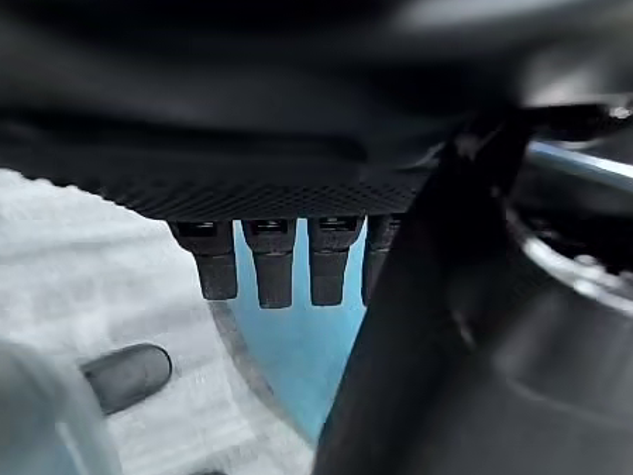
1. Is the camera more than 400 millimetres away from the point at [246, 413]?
yes
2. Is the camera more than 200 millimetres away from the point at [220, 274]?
no
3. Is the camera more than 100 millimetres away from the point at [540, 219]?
no
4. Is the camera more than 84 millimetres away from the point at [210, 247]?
yes
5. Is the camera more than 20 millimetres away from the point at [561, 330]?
yes
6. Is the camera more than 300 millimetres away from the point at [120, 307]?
yes
